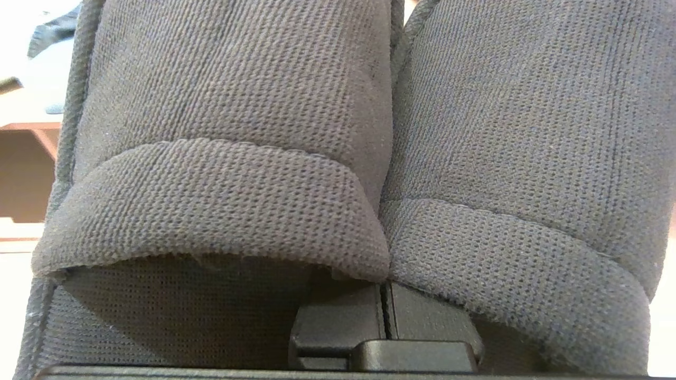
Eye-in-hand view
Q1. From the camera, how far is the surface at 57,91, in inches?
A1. 25.2 inches from the camera.

